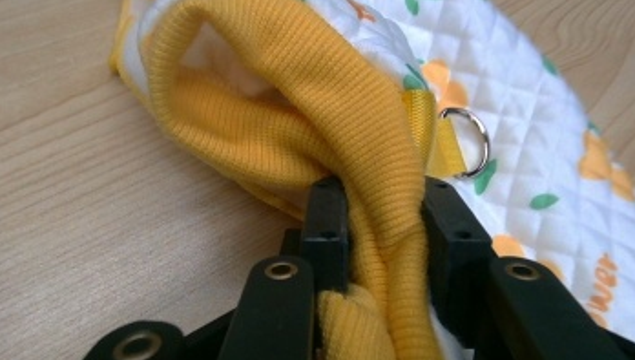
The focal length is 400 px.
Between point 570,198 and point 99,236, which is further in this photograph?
point 99,236

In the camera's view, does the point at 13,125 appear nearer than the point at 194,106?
No

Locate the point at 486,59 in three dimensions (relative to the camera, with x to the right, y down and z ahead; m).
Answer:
(0.056, -0.040, 0.127)

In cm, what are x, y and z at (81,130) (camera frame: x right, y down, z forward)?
(-8.1, -1.7, 14.1)

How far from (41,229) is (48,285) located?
0.72 inches

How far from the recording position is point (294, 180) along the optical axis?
0.327 feet

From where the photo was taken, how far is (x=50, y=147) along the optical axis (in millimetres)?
136

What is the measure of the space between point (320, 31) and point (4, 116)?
0.394 ft

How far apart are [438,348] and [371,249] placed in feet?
0.08

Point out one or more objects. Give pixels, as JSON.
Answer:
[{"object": "metal ring", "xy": [473, 139]}]

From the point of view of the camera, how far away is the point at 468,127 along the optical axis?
123 mm

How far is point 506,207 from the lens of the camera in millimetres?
106

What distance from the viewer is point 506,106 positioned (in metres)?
0.12

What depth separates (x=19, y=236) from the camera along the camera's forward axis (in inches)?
4.77

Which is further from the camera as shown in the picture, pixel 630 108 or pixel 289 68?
pixel 630 108

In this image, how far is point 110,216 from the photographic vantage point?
5.02 inches

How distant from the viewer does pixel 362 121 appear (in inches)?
3.45

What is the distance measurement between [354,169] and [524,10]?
7.11 inches
